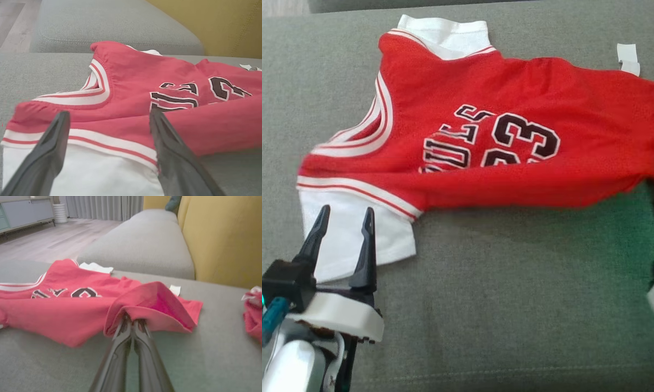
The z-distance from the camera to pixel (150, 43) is 24.4 inches.
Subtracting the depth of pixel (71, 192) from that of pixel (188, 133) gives 1.3 inches.
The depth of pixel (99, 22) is 24.5 inches.
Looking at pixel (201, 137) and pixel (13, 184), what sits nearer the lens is pixel (13, 184).
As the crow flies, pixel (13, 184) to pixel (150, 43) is 23.6 inches.
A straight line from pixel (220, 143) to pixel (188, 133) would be 1.2 inches long.
